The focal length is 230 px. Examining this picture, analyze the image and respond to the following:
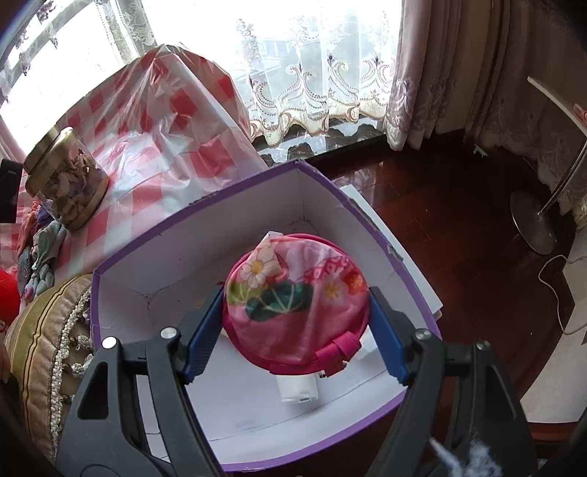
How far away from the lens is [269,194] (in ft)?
0.850

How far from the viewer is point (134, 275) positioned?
0.788 ft

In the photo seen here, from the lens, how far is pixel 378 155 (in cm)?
109.5

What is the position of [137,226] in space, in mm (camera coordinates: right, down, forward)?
(-203, -3, 234)

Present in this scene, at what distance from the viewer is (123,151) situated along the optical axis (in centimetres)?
34.9

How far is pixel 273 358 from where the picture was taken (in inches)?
3.63

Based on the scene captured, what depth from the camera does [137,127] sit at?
1.222 feet

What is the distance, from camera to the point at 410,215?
2.938 ft

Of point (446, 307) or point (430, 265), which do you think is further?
point (430, 265)

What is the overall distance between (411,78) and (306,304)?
0.933m

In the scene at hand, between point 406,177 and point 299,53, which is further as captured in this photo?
point 406,177

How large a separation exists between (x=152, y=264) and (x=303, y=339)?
0.804ft

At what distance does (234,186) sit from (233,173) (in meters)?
0.052

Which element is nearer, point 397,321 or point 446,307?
point 397,321

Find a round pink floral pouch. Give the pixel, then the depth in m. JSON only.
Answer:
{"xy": [297, 305], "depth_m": 0.099}

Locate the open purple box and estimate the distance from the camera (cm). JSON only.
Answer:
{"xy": [110, 264], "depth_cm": 20.3}

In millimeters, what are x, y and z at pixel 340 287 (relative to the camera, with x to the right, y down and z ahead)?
(21, 28, 105)

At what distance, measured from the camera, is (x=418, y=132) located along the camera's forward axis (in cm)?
88.4

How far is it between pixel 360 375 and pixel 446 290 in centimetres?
70.7
